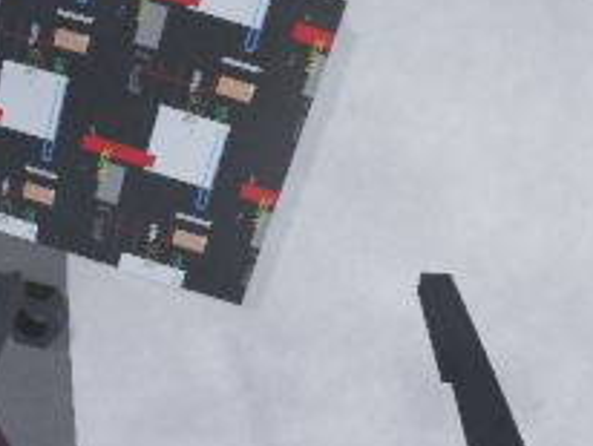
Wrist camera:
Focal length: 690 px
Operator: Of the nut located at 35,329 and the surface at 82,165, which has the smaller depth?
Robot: the surface at 82,165
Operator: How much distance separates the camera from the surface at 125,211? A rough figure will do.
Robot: about 0.32 m
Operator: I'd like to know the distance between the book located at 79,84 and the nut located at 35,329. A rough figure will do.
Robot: about 0.15 m
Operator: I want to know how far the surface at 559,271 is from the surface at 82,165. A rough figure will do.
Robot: about 0.25 m
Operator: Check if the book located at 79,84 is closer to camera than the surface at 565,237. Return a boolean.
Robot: true
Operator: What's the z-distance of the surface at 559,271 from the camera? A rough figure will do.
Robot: about 0.36 m
